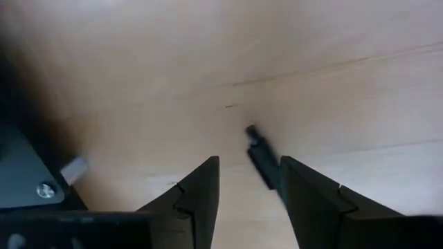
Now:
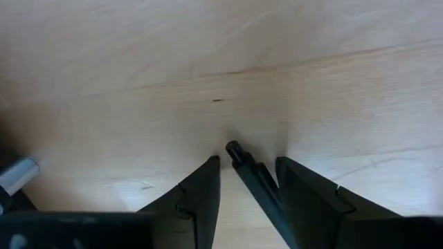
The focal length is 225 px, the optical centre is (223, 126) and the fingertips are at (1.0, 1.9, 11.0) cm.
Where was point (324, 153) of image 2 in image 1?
[328, 147]
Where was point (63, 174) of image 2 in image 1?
[108, 171]
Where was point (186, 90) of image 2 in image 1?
[205, 98]
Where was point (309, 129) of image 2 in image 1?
[312, 126]
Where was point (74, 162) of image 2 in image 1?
[117, 160]
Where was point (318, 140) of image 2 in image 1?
[322, 135]
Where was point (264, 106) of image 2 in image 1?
[270, 109]
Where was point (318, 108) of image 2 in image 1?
[317, 109]
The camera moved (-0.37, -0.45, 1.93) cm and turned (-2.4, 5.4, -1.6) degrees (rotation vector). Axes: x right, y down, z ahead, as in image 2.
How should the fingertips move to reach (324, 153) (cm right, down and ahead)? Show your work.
Match in image 1: (328, 147)
Lens distortion: small
Without the rotation = (328, 147) rotated by (2.4, -5.4, 1.6) degrees = (302, 139)
Shift in x = 302 - 324 = -22 px
Pixels from centre = 302 - 223 = 79 px
Depth = (focal length * move right - pixels from centre * move ahead) / shift = (225 * (-0.37) - 79 * 1.93) / (-22) = (-83.25 - 152.47) / (-22) = -235.72 / (-22) = 10.7 cm
Right of the camera = (x - centre x) * depth / focal length = (324 - 223) * 10.7 / 225 = 4.8 cm
Down from the camera = (y - centre y) * depth / focal length = (153 - 126) * 10.7 / 225 = 1.3 cm
From the fingertips = (right, down, depth) - fingertips = (4.8, 1.3, 10.7) - (1.0, 1.9, 11.0) = (3.8, -0.6, -0.3) cm
Between the fingers? maybe
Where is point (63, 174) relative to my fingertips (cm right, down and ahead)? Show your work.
Match in image 1: (108, 171)
Lens distortion: small
Without the rotation = (108, 171) rotated by (2.4, -5.4, 1.6) degrees = (80, 160)
Shift in x = 80 - 63 = 17 px
Pixels from centre = 80 - 223 = -143 px
Depth = (focal length * move right - pixels from centre * move ahead) / shift = (225 * (-0.37) - (-143) * 1.93) / 17 = (-83.25 - (-275.99)) / 17 = 192.74 / 17 = 11.3 cm
Right of the camera = (x - centre x) * depth / focal length = (63 - 223) * 11.3 / 225 = -8.0 cm
Down from the camera = (y - centre y) * depth / focal length = (174 - 126) * 11.3 / 225 = 2.4 cm
From the fingertips = (right, down, depth) - fingertips = (-8.0, 2.4, 11.3) - (1.0, 1.9, 11.0) = (-9.0, 0.5, 0.3) cm
Between the fingers? no
